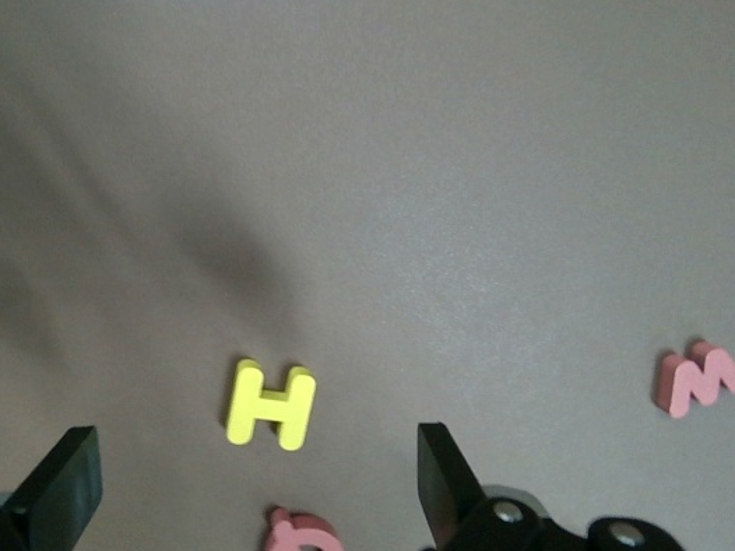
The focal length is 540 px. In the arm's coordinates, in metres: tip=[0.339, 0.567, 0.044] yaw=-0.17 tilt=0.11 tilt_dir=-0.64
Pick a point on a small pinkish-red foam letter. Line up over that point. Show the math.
Small pinkish-red foam letter: pixel (697, 378)
Where the gripper would land: (254, 374)
Offset right in the picture ≈ 0.189 m
Offset up in the picture ≈ -0.016 m
Picture right, in the arm's axes = (cos(yaw), sin(yaw)) = (cos(-0.17), sin(-0.17)) = (0.986, -0.169)
Picture up, in the arm's axes = (-sin(yaw), cos(yaw)) = (0.169, 0.986)
Move = offset right · picture right + offset up · picture up = 0.189 · (0.986, -0.169) + (-0.016) · (0.169, 0.986) = (0.184, -0.048) m
New position = tip + move = (0.339, 0.567) + (0.184, -0.048) = (0.523, 0.519) m
Length of the move = √(0.184² + (-0.048)²) = 0.190 m
Lined up already (within 0.02 m)? 0.190 ≥ 0.02, so no
